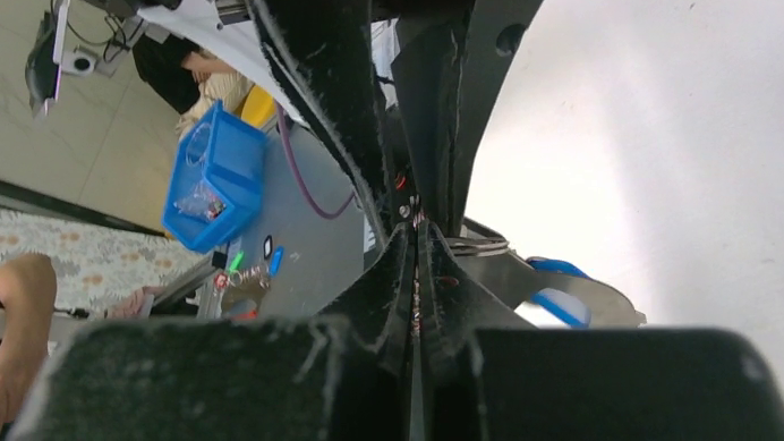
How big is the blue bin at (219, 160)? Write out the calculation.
Real size ~ 25.7 cm
Edge pixels: (200, 252), (234, 116)
Size in pixels = sqrt((234 - 200)**2 + (252 - 116)**2) = 140 px
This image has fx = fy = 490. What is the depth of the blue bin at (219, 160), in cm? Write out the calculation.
Distance = focal length * real size / size in pixels = 490 * 25.7 / 140 = 90.0 cm
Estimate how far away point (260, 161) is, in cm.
91.8
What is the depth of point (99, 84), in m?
2.524
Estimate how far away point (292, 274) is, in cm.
68.8
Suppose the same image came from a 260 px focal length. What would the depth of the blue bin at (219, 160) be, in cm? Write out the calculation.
Distance = focal length * real size / size in pixels = 260 * 25.7 / 140 = 47.7 cm
